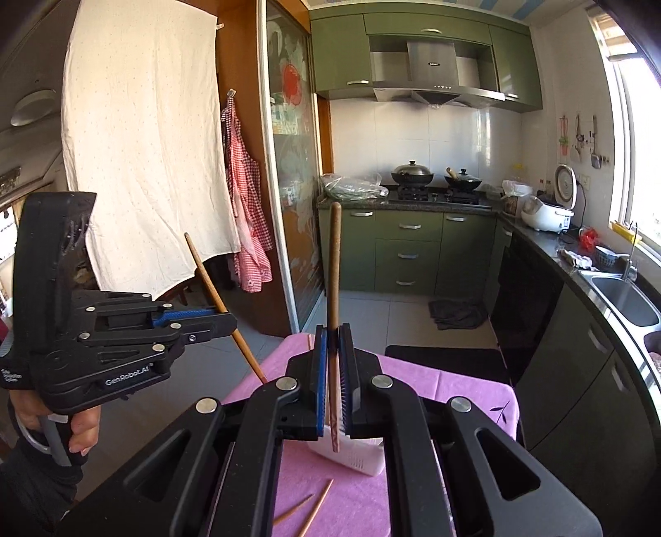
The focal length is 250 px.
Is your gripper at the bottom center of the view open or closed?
It is closed around a wooden stick.
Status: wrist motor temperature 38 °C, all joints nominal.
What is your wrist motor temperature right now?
My wrist motor temperature is 38 °C.
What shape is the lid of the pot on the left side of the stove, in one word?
Round
Which has more distance from the camera: the spot at <270, 386> or the spot at <365, 211>?
the spot at <365, 211>
Could you estimate how far the spot at <419, 370> is from the camera?
51.8 cm
What's the camera depth reading for the white utensil holder near <355, 455>?
28.6 cm
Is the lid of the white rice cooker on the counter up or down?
The rice cooker's lid is up.
what's the real distance the white utensil holder near <355, 455> to the spot at <419, 370>
28.8 cm
